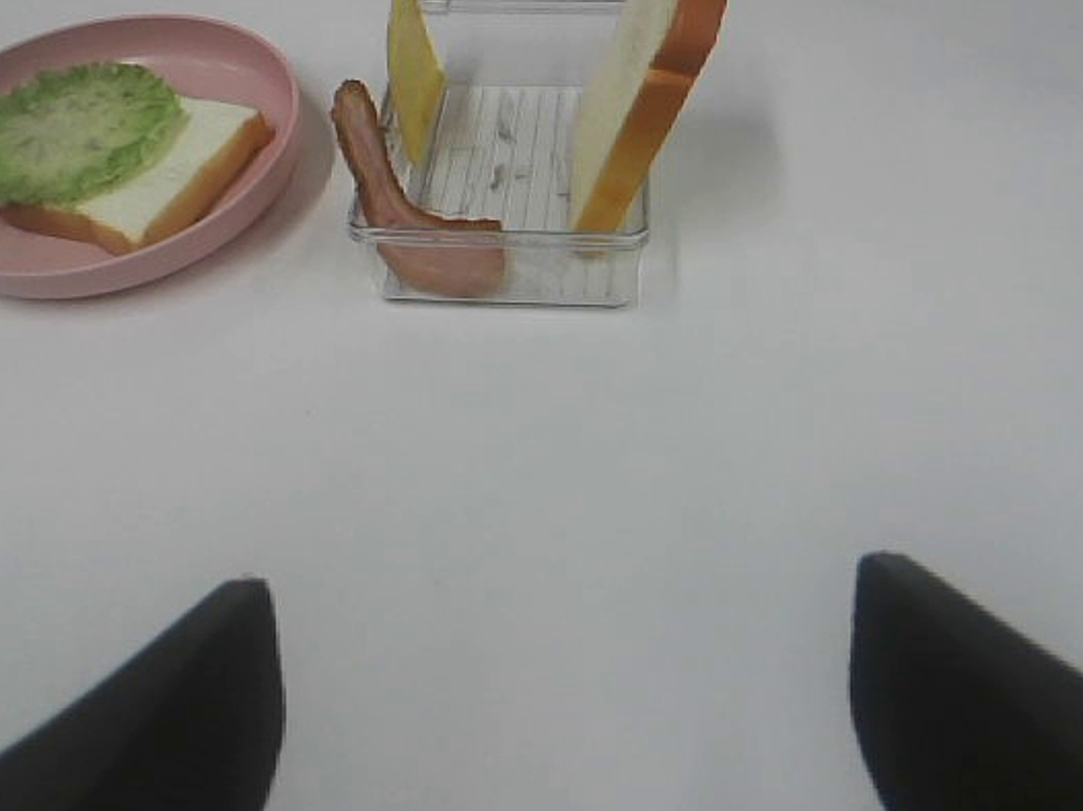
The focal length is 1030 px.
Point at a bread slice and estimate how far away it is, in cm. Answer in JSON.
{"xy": [159, 202], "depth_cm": 49.5}
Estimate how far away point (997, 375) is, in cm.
44.3
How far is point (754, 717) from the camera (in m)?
0.35
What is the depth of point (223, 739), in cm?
10.0
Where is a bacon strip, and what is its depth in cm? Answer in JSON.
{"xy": [456, 272], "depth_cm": 46.6}
